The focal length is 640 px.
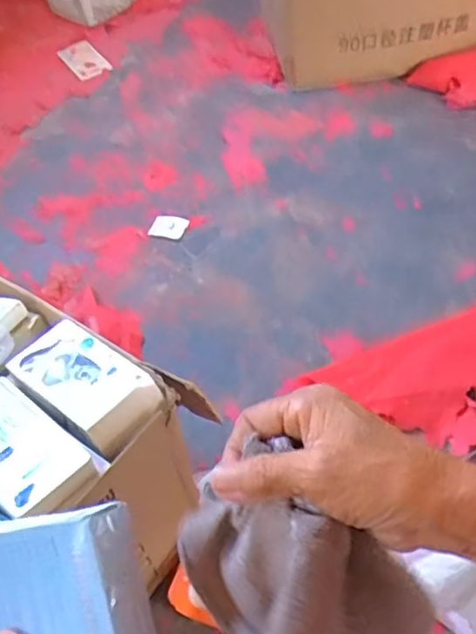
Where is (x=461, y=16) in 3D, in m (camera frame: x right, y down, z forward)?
(0.441, -0.590, 1.301)

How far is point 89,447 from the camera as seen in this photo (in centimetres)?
57.5

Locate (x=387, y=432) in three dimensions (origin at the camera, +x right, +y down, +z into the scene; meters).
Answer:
(0.069, 0.054, 0.293)

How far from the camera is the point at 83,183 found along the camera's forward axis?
4.092 ft

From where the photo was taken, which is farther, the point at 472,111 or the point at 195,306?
the point at 472,111

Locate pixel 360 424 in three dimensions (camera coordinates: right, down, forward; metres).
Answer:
(0.056, 0.050, 0.293)

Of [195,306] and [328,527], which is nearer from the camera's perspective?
[328,527]

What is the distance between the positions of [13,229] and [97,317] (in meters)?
0.291

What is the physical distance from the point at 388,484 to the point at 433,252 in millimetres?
881

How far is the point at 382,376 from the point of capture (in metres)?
0.920

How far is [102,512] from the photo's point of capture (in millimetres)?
302

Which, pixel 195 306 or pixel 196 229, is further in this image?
pixel 196 229

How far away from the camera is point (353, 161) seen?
4.040ft

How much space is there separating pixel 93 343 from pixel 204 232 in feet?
1.779

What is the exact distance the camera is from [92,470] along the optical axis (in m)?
0.572

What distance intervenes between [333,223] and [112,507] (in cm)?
88.1

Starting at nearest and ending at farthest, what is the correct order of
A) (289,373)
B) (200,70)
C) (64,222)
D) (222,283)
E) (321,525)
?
(321,525) < (289,373) < (222,283) < (64,222) < (200,70)

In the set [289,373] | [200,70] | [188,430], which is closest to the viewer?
[188,430]

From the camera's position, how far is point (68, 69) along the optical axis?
1.500 metres

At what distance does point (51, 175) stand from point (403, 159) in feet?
2.221

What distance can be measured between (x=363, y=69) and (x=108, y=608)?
4.322ft

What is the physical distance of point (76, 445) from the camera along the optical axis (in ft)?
1.860

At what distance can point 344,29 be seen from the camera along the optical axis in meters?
1.293
